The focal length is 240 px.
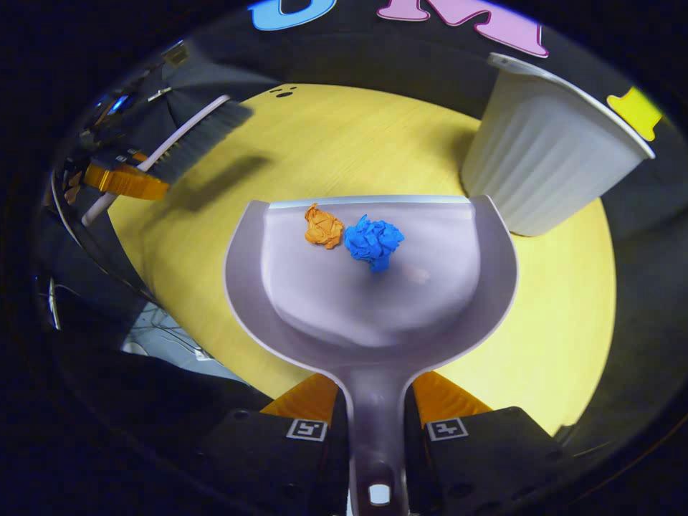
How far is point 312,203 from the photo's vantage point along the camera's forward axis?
0.201 metres

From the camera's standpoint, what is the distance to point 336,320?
16.2 cm

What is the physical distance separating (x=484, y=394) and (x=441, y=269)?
176mm

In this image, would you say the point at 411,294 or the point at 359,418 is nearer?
the point at 359,418

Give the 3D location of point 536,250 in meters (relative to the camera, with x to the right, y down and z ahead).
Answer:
(0.265, -0.014, 0.236)

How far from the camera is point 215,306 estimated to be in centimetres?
25.4

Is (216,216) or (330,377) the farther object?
(216,216)

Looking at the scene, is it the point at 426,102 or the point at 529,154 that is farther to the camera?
the point at 426,102

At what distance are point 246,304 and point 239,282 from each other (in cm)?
2.0

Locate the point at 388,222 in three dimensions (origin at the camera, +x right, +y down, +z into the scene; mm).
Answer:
(36, -33, 184)

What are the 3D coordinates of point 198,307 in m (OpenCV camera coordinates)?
(-0.196, 0.072, 0.255)

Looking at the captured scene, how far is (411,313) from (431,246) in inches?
2.42

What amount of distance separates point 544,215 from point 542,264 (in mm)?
86

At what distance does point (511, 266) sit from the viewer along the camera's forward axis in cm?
12.2

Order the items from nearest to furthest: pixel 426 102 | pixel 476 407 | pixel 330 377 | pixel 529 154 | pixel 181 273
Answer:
pixel 476 407
pixel 330 377
pixel 529 154
pixel 181 273
pixel 426 102

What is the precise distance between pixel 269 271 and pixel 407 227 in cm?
12.2

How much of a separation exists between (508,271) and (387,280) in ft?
0.291

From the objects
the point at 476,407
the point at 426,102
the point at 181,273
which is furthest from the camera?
the point at 426,102

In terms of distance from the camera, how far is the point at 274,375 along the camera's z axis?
0.215 metres

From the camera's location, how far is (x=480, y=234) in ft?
0.530

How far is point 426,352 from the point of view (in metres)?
0.125

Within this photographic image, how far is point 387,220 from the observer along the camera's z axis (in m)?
0.185

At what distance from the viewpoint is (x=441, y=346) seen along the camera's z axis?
124mm
